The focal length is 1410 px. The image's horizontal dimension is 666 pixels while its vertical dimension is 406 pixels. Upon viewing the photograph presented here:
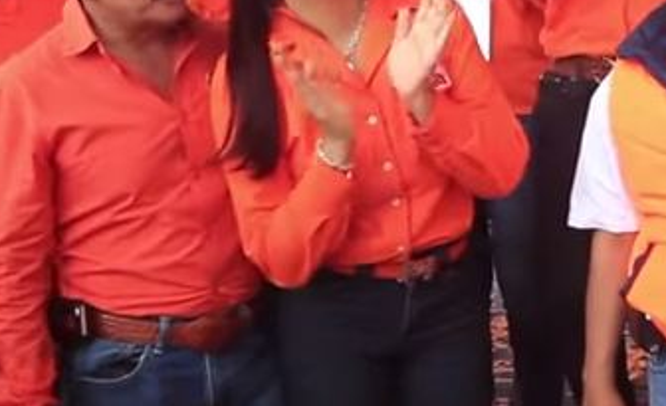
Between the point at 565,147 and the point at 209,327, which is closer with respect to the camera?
the point at 209,327

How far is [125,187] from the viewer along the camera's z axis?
259cm

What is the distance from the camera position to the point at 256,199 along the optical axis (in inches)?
100

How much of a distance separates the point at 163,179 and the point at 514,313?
1582 millimetres

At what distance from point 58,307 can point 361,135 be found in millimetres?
675

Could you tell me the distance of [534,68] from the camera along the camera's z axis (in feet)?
13.0

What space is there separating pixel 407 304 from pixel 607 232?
0.41 metres

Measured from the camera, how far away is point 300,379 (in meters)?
2.64

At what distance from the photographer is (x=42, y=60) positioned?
262cm

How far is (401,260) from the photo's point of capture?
8.54 feet

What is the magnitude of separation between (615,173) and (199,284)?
0.80 meters

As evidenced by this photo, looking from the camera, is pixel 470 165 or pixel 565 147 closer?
pixel 470 165

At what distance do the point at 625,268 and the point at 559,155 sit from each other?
1.02 m

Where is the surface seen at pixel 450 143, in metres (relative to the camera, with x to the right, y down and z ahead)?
(0.21, -0.10, 2.48)

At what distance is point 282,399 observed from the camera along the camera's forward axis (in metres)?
2.70

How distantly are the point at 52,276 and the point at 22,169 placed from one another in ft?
0.82

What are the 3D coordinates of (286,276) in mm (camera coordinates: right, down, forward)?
(-83, 130, 2508)

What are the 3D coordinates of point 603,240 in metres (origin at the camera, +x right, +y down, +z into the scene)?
(0.52, 0.07, 2.70)

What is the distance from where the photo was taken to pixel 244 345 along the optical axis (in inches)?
106

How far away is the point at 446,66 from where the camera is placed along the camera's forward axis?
8.39ft
